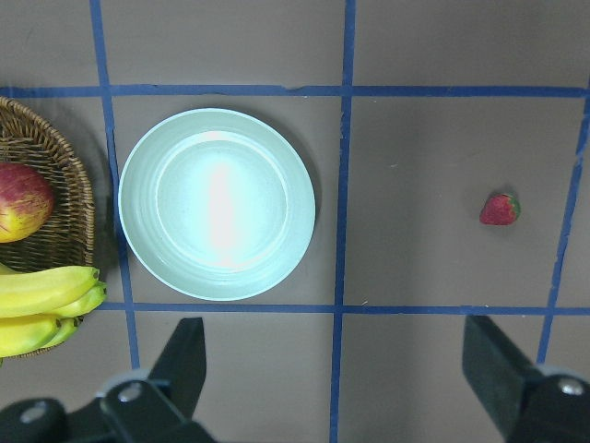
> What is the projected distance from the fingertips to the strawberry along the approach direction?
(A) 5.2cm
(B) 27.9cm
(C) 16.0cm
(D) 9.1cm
B
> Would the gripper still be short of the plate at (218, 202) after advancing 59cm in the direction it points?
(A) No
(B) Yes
A
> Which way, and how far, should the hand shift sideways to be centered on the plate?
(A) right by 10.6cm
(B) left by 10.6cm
B
